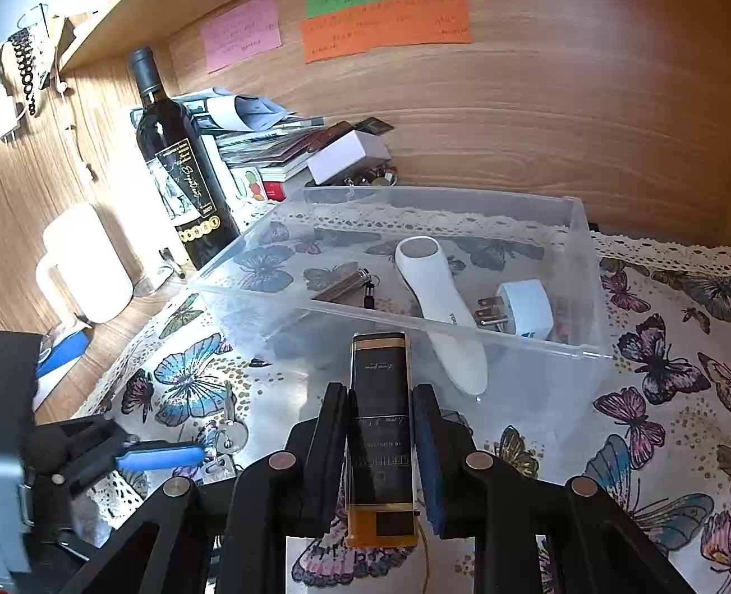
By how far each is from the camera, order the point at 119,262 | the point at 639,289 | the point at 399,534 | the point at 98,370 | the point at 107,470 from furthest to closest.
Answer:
the point at 119,262
the point at 98,370
the point at 639,289
the point at 107,470
the point at 399,534

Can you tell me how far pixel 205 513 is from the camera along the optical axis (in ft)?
0.204

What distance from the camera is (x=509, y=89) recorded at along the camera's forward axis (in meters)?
0.300

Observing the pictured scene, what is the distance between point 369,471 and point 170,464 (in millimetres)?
152

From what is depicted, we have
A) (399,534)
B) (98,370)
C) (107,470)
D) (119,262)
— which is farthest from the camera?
(119,262)

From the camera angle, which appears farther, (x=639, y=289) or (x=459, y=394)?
(x=639, y=289)

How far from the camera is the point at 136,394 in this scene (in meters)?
0.243

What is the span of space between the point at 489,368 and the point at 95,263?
45.2 cm

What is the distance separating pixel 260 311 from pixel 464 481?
0.163 metres

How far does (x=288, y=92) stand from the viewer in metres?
0.405

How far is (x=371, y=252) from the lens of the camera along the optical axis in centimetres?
34.6

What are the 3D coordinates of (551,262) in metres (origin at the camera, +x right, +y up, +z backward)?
(0.169, 0.033, -0.284)

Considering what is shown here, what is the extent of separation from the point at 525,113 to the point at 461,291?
0.720 ft

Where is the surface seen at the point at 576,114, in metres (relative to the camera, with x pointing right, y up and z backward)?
(0.221, 0.197, -0.281)

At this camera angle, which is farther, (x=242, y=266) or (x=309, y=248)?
(x=309, y=248)

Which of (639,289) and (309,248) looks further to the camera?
(309,248)

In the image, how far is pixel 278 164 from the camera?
0.369m

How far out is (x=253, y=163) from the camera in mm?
363

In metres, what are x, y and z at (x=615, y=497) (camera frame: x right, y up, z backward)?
(0.132, -0.104, -0.124)

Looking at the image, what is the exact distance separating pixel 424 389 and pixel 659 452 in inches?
6.46

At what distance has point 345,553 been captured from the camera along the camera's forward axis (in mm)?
137

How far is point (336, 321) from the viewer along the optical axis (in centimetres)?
17.8

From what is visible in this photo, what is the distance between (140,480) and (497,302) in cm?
27.8
